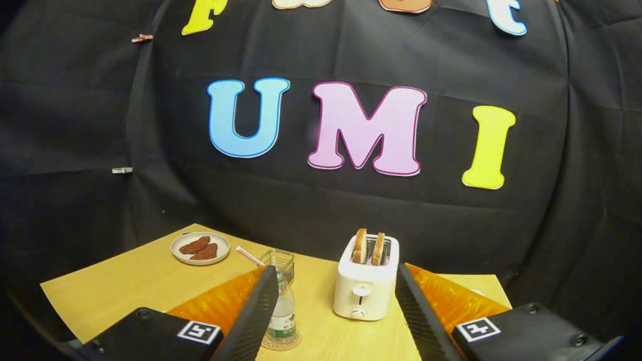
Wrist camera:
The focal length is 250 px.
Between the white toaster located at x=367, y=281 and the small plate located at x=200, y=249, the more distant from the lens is the small plate.
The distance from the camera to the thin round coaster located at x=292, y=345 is 380 millimetres.
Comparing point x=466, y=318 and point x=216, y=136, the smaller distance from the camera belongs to point x=466, y=318.
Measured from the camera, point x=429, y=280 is 116 millimetres away.
